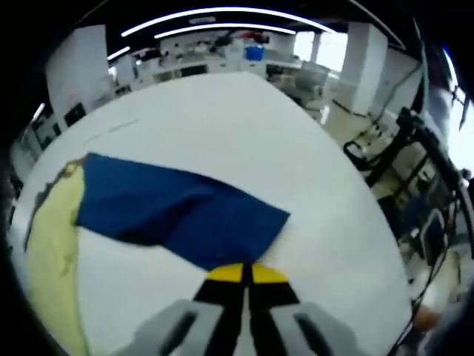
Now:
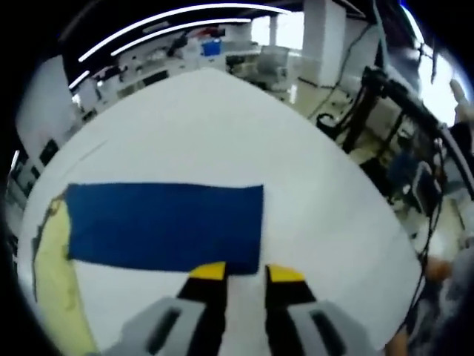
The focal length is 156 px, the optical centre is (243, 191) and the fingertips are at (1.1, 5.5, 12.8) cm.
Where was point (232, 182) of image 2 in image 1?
[252, 190]
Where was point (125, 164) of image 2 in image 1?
[153, 148]
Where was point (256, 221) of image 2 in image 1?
[269, 233]
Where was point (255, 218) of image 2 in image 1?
[269, 231]
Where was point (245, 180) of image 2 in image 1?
[264, 192]
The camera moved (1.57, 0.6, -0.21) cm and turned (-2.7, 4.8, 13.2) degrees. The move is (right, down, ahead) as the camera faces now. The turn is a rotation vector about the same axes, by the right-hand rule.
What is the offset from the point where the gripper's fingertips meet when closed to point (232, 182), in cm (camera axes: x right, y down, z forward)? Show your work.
In image 1: (252, 190)
Lens distortion: small
With the camera's turn undone = (252, 190) rotated by (2.7, -4.8, -13.2) degrees = (238, 182)
Parallax in x = 238 − 232 = 6 px, too small to triangulate
Depth by eye ≈ 17.7 cm
Right of the camera = (x − centre x) × depth ÷ focal length = (232 − 243) × 17.7 ÷ 156 = -1.2 cm
Down from the camera = (y − centre y) × depth ÷ focal length = (182 − 191) × 17.7 ÷ 156 = -1.0 cm
From the fingertips = (right, down, depth) − fingertips = (-1.2, -1.0, 17.7) − (1.1, 5.5, 12.8) = (-2.3, -6.5, 4.9) cm
Between the fingers? no
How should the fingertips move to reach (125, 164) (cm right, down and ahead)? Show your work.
In image 1: (153, 148)
Lens distortion: too large to triangulate
Depth by eye ≈ 21.6 cm
Right of the camera ≈ -21.0 cm
Down from the camera ≈ -4.9 cm
From the fingertips = (right, down, depth) − fingertips = (-21.0, -4.9, 21.6) − (1.1, 5.5, 12.8) = (-22.1, -10.4, 8.8) cm
Between the fingers? no
